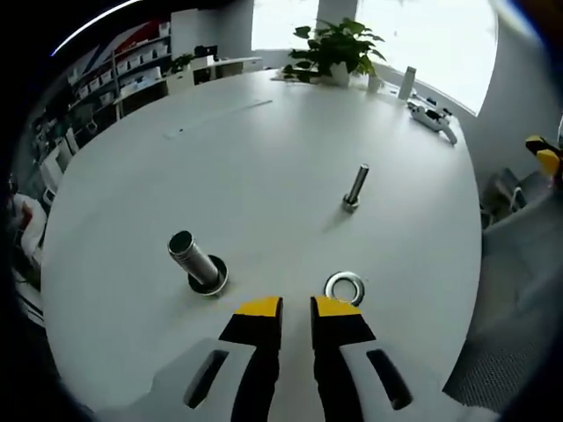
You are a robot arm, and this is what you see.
### I'm trying to tell which is farther from the camera, the white table at column 264, row 157 or the loose bolt at column 354, row 187.
Looks like the white table.

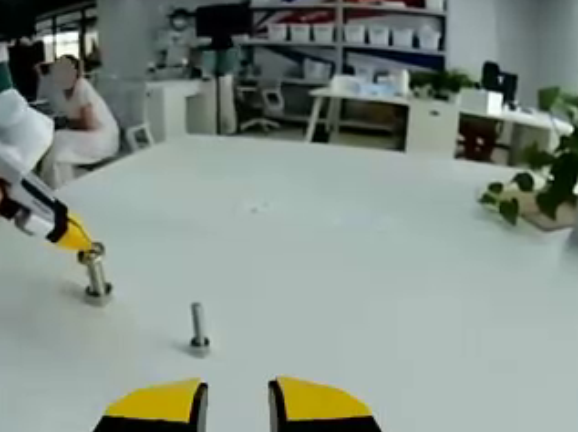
### I'm trying to tell which is farther from the camera, the spot at column 8, row 256 or the spot at column 55, row 308.
Looks like the spot at column 8, row 256.

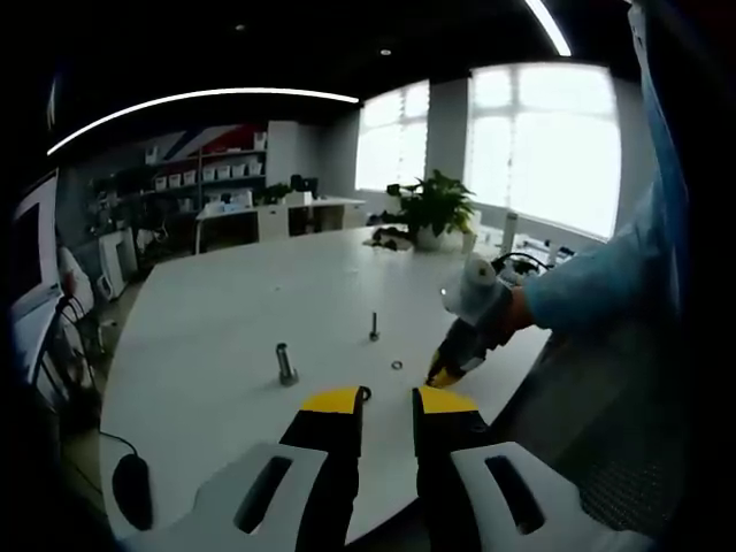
### I'm trying to tell which is farther from the camera, the spot at column 231, row 219 or the potted plant at column 435, row 209.
Looks like the spot at column 231, row 219.

